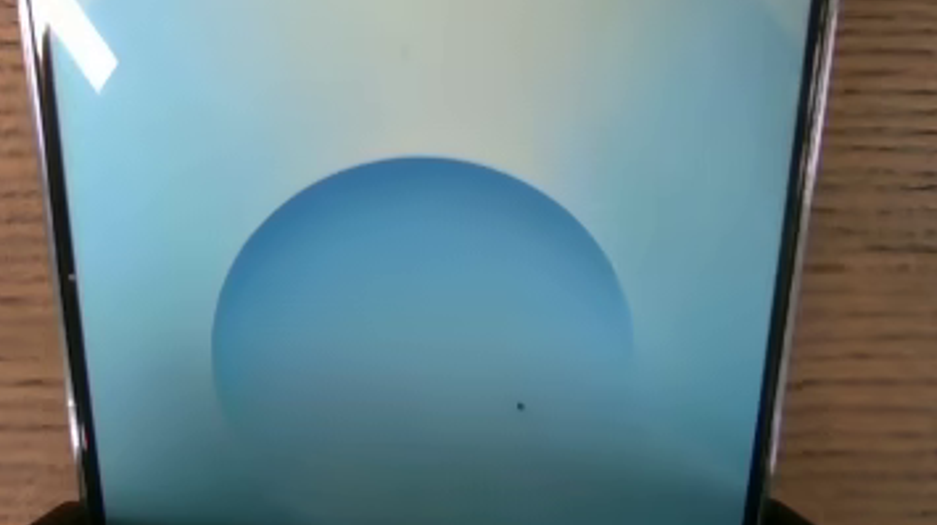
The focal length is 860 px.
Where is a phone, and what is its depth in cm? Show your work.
Location: (431, 72)
Endpoints: (59, 279), (793, 279)
Apparent size = 793 - 59 = 734 px
Actual size ~ 7.1 cm
Depth = focal length * actual size / apparent size = 860 * 7.1 / 734 = 8.3 cm
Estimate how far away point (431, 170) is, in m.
0.079
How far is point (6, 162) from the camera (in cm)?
9.5
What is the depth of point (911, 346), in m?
0.102
